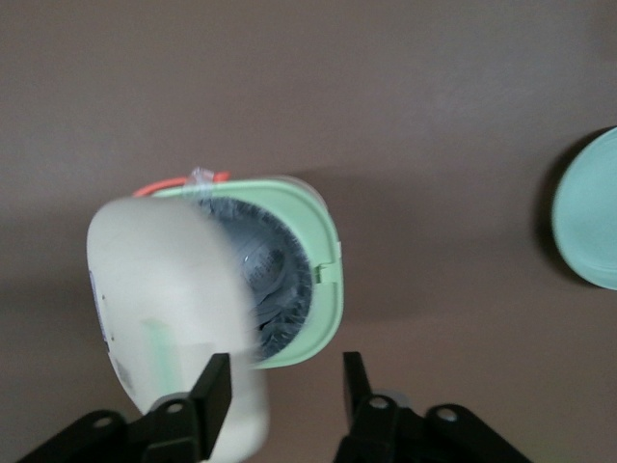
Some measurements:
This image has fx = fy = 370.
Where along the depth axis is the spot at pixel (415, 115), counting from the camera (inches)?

16.9 in.

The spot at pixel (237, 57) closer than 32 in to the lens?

Yes.

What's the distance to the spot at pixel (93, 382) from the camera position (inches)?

20.1 in.

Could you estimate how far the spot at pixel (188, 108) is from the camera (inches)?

17.1 in.

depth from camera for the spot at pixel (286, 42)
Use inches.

16.4 in.

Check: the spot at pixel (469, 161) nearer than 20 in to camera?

Yes.

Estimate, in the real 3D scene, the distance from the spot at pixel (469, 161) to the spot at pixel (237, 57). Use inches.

11.6 in.

